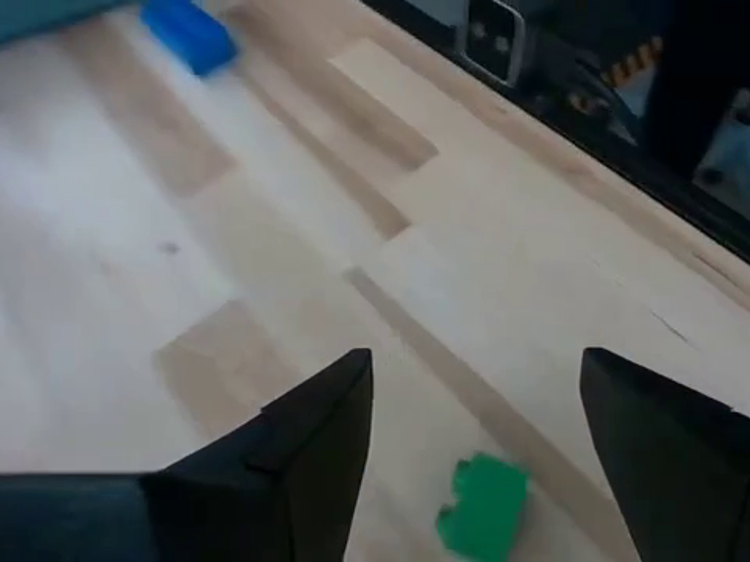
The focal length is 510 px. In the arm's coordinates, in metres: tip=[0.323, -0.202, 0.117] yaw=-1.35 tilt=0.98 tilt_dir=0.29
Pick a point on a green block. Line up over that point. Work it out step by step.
Green block: pixel (483, 505)
Where the gripper would land: (486, 473)
Gap right in the picture ≈ -0.002 m
Gap up in the picture ≈ -0.010 m
Picture right, in the arm's axes = (cos(yaw), sin(yaw)) = (cos(-1.35), sin(-1.35)) = (0.219, -0.976)
Picture up, in the arm's axes = (-sin(yaw), cos(yaw)) = (0.976, 0.219)
Move = gap right * picture right + gap up * picture up = -0.002 * (0.219, -0.976) + (-0.010) * (0.976, 0.219) = (-0.010, 0.000) m
New position = tip + move = (0.323, -0.202) + (-0.010, 0.000) = (0.313, -0.202) m
Distance to move = sqrt((-0.010)^2 + 0.000^2) = 0.010 m
Lined up to begin with (within 0.02 m)? 0.010 < 0.02, so yes
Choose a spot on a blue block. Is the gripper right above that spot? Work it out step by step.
Blue block: pixel (188, 36)
Where the gripper would land: (486, 473)
Gap right in the picture ≈ -0.171 m
Gap up in the picture ≈ 0.271 m
Picture right, in the arm's axes = (cos(yaw), sin(yaw)) = (cos(-1.35), sin(-1.35)) = (0.219, -0.976)
Picture up, in the arm's axes = (-sin(yaw), cos(yaw)) = (0.976, 0.219)
Move = gap right * picture right + gap up * picture up = -0.171 * (0.219, -0.976) + 0.271 * (0.976, 0.219) = (0.227, 0.226) m
New position = tip + move = (0.323, -0.202) + (0.227, 0.226) = (0.550, 0.024) m
Distance to move = sqrt(0.227^2 + 0.226^2) = 0.320 m
Lined up (within 0.02 m)? 0.320 >= 0.02, so no
